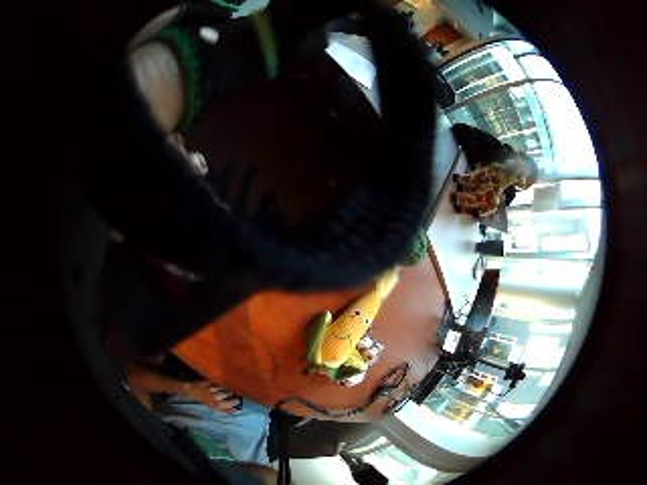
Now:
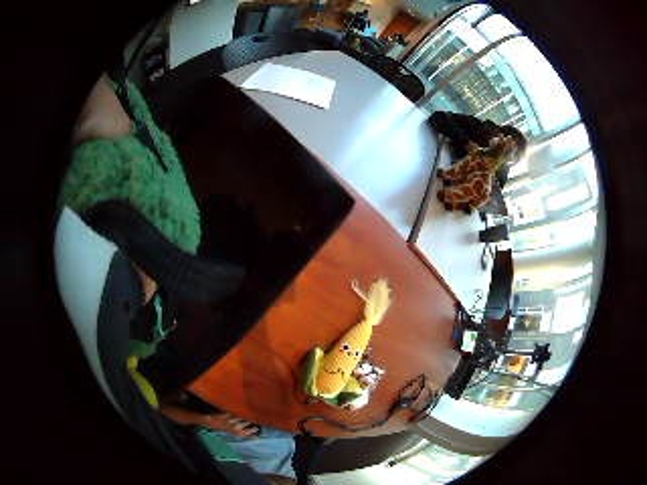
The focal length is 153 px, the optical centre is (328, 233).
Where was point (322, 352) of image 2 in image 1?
[331, 317]
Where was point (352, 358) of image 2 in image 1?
[362, 326]
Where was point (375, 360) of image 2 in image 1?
[375, 337]
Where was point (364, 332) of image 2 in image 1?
[374, 302]
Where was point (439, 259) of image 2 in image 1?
[442, 254]
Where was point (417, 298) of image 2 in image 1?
[418, 284]
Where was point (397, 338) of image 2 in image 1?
[395, 319]
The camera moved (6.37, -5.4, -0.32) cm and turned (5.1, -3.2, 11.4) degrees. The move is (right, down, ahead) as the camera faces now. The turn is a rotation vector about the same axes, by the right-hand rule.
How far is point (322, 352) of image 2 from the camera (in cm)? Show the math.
Same point in image 1: (331, 317)
Lens distortion: too large to triangulate
Depth by eye ≈ 25.0 cm
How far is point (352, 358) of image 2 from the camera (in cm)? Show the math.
Same point in image 1: (362, 326)
Lens distortion: too large to triangulate
Depth by eye ≈ 22.6 cm
